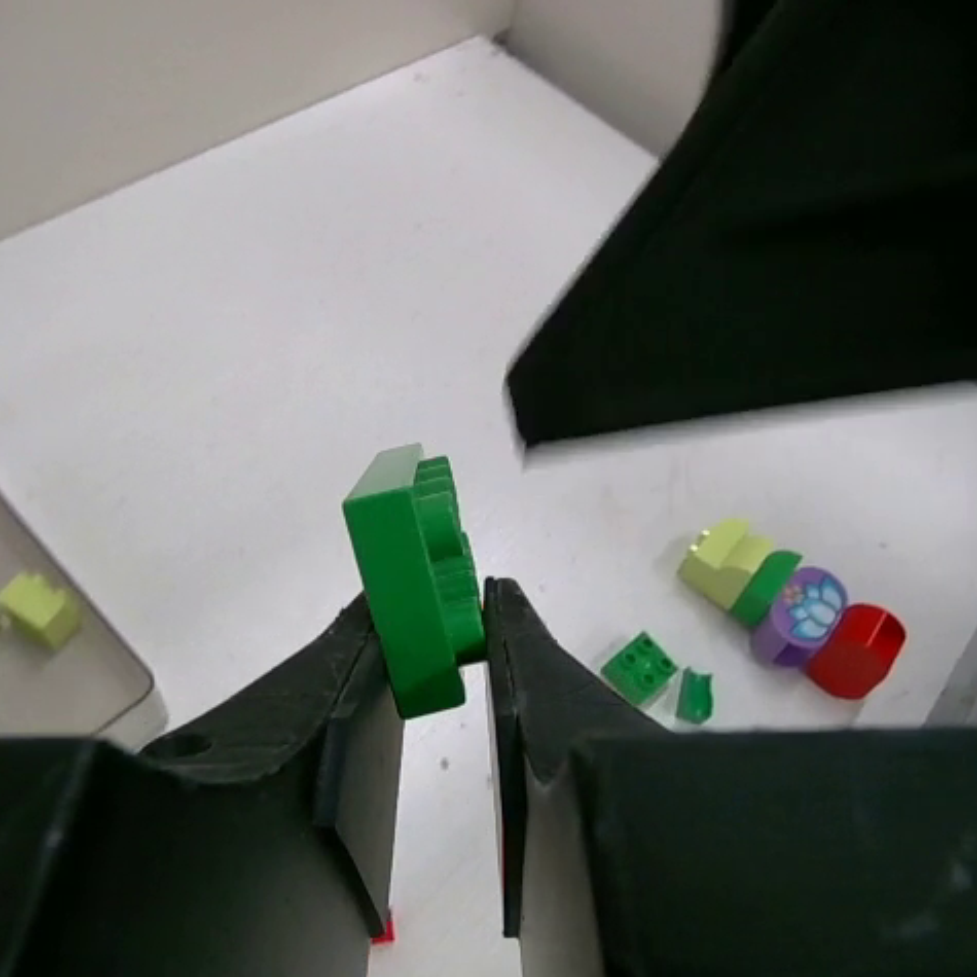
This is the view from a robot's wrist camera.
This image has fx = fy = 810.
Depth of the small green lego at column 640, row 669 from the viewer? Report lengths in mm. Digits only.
484

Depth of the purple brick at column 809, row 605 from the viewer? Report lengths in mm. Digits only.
503

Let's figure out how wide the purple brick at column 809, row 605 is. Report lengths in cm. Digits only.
3.6

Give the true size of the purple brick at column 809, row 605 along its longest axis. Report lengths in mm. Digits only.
69

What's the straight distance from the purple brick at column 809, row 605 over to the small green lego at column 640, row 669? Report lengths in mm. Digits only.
117

